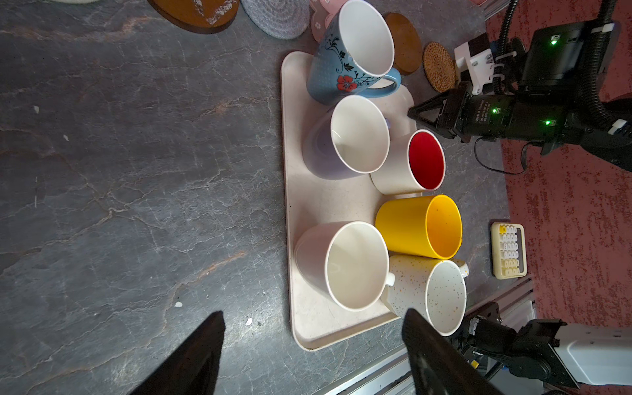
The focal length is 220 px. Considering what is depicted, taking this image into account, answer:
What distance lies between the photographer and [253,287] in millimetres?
271

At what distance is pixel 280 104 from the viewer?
308 millimetres

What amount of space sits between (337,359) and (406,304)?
124 millimetres

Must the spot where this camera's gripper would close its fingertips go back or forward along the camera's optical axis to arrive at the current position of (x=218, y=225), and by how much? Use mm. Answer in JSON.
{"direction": "forward", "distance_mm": 164}

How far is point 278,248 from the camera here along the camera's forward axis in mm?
289

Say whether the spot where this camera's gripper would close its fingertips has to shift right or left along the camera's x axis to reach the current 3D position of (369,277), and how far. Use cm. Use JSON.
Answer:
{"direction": "right", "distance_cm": 6.5}

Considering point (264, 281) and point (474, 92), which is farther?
point (474, 92)

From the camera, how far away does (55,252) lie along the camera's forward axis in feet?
0.639

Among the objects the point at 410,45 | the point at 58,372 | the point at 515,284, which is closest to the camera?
the point at 58,372

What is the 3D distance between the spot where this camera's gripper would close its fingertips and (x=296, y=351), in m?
0.240

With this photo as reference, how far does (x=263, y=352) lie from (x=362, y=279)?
147 millimetres

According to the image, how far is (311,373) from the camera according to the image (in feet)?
0.971

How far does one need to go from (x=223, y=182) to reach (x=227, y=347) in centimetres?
17.7

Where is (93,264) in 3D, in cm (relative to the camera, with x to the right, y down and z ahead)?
(-20.5, 5.9, 20.6)

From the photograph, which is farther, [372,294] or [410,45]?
[410,45]

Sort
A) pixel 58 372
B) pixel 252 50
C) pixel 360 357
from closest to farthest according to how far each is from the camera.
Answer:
pixel 58 372 → pixel 252 50 → pixel 360 357

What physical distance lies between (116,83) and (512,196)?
2.931 ft

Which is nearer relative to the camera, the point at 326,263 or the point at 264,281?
the point at 326,263

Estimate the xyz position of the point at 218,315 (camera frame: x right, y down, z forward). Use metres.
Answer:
(-0.039, 0.046, 0.090)

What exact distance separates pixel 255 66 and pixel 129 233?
235 mm

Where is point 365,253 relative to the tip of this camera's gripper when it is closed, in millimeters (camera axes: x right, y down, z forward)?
(62, 14, 172)

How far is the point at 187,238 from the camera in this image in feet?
0.798

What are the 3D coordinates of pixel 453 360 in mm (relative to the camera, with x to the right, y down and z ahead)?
(42, 46, 66)

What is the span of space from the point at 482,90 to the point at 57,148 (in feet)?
1.747

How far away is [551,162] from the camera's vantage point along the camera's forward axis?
22.56 inches

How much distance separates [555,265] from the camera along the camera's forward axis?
580mm

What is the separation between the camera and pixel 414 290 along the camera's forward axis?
0.937 feet
